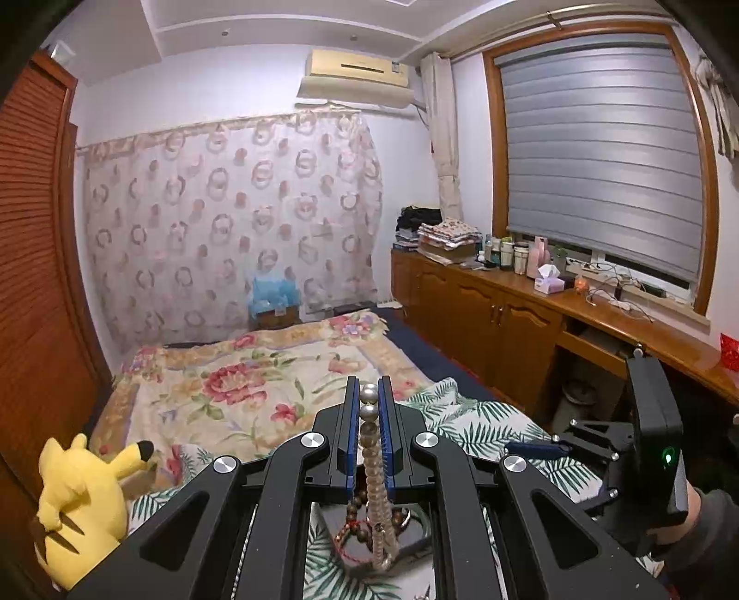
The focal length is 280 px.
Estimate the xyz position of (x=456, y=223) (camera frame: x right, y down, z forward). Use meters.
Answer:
(0.620, -0.645, 1.883)

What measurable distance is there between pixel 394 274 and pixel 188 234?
5.384 feet

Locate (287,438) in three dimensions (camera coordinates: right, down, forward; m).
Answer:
(-0.239, 0.367, 0.759)

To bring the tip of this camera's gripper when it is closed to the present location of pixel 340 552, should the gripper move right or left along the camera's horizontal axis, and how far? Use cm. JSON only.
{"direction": "left", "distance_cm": 3.1}

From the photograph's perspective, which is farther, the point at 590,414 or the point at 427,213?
the point at 427,213

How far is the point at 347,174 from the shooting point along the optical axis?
193.8 cm

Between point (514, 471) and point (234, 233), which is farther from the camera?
point (234, 233)

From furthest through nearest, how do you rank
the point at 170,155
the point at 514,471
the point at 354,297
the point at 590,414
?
the point at 354,297 > the point at 170,155 > the point at 590,414 > the point at 514,471

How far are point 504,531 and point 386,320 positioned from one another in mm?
1473

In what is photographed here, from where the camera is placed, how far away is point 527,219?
160.0 centimetres

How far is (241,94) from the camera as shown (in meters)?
1.402

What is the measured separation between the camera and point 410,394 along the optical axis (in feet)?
3.167

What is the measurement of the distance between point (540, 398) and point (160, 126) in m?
2.906

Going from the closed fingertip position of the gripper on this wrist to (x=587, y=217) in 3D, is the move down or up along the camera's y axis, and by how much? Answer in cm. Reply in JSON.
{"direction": "up", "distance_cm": 59.1}

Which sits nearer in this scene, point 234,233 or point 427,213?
point 234,233

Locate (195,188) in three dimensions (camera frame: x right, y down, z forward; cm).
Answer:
(-117.1, -85.0, 152.0)

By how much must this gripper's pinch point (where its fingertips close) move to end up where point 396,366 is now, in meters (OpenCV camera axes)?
(0.111, 0.178, 1.014)

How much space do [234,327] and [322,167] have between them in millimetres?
1344

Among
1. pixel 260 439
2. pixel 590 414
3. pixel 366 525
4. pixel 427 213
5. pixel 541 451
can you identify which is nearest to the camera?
pixel 541 451

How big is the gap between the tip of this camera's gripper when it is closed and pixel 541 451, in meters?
0.183

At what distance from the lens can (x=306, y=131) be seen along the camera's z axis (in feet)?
5.594

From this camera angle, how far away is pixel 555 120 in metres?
1.141

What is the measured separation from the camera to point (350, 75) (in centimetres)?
148.0

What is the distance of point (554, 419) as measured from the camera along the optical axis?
131.0 centimetres

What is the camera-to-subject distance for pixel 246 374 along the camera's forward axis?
1084 millimetres

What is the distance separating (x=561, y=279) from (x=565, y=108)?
1.078 meters

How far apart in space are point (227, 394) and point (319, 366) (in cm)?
39.6
